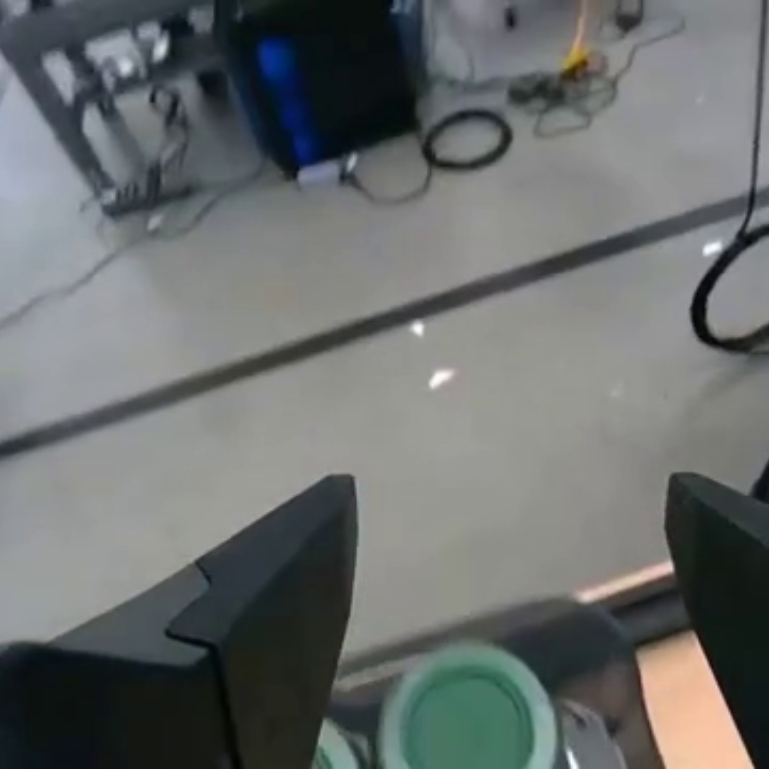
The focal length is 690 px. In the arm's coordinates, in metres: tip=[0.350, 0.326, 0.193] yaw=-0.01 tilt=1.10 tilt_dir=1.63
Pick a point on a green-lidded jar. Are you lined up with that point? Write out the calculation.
Green-lidded jar: pixel (468, 716)
Going straight down, the gripper lands at: (530, 701)
Offset right in the image ≈ -0.016 m
Offset up in the image ≈ -0.003 m
Image right, in the arm's axes = (cos(yaw), sin(yaw)) = (cos(-0.01), sin(-0.01)) = (1.000, -0.010)
Image up, in the arm's axes = (-sin(yaw), cos(yaw)) = (0.010, 1.000)
Move = offset right × image right + offset up × image up = -0.016 × (1.000, -0.010) + (-0.003) × (0.010, 1.000) = (-0.016, -0.003) m
New position = tip + move = (0.350, 0.326) + (-0.016, -0.003) = (0.334, 0.323) m
Length of the move = √((-0.016)² + (-0.003)²) = 0.016 m
Lined up (within 0.02 m)? 0.016 < 0.02, so yes
